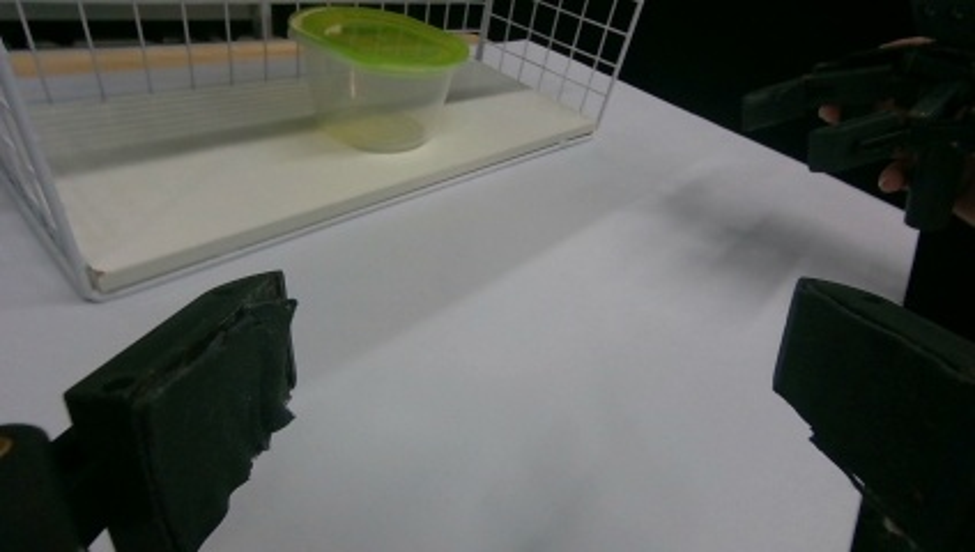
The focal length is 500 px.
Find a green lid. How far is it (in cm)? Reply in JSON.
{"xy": [380, 40], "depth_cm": 32.4}
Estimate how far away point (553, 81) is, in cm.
53.2
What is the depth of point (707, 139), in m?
0.526
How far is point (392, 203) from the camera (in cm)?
30.1
